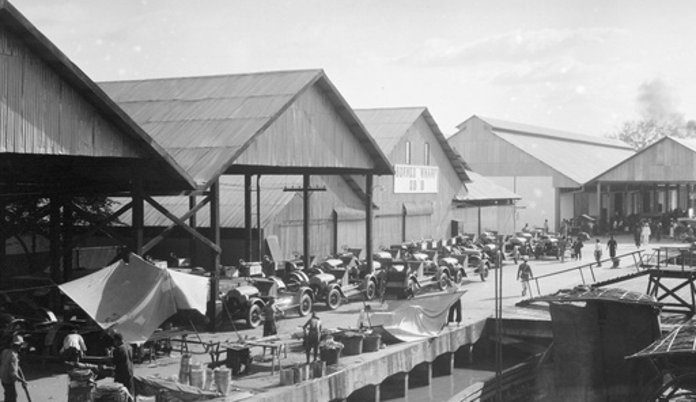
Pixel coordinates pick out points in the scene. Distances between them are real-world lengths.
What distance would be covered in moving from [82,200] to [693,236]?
4123cm

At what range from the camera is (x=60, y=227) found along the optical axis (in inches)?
1128

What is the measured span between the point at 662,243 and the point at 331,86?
37518 mm

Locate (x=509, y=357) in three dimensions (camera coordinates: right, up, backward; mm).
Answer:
(5913, -5763, -30995)

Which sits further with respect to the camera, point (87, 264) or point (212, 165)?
point (87, 264)

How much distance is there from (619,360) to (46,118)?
53.3 ft

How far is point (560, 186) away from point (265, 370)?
4991 centimetres

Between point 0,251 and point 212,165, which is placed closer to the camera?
point 212,165

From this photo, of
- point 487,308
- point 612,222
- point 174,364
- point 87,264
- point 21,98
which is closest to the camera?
point 21,98

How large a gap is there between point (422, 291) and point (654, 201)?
4853cm

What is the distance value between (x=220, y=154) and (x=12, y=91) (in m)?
7.97

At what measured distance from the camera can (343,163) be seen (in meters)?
31.6

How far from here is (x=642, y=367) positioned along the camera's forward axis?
2304cm

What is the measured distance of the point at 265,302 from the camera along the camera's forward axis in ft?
88.5

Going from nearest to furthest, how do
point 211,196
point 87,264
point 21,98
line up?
point 21,98 < point 211,196 < point 87,264

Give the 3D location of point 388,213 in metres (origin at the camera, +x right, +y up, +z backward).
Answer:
(2.29, -0.74, -48.38)

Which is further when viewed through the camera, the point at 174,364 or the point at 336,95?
the point at 336,95

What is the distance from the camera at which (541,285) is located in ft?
127

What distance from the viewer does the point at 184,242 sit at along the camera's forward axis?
41038 millimetres

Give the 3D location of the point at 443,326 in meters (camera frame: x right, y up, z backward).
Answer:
(3.15, -4.14, -27.81)

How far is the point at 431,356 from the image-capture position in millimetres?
26437

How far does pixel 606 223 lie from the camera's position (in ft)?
234

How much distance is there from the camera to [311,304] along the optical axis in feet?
97.4
